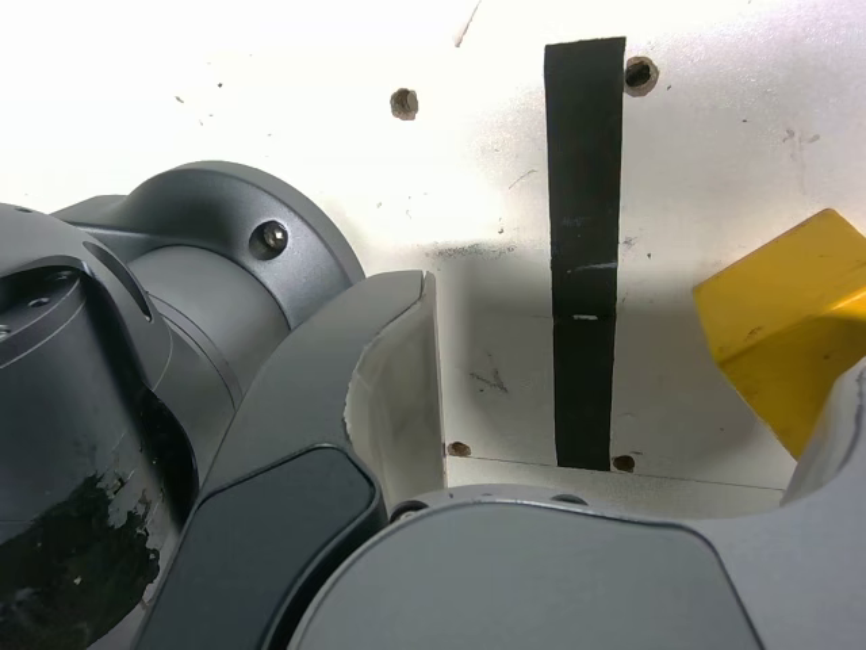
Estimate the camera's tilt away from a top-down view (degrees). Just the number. 35
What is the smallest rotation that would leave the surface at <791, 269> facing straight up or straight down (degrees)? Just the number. 89
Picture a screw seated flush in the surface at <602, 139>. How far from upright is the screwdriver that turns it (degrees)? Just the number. 0
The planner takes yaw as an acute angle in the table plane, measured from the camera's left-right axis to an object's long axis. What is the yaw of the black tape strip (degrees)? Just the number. 82
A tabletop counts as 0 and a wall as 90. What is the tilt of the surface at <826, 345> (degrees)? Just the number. 4
